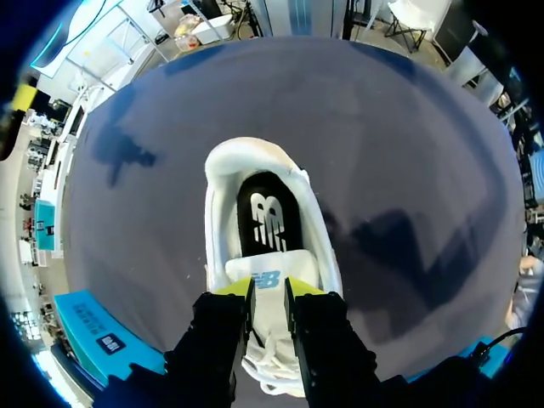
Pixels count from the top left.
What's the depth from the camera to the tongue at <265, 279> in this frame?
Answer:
11.5 centimetres.
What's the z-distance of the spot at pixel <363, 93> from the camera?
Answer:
20.1 centimetres.
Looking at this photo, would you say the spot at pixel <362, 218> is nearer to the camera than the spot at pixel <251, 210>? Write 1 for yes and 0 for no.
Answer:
0
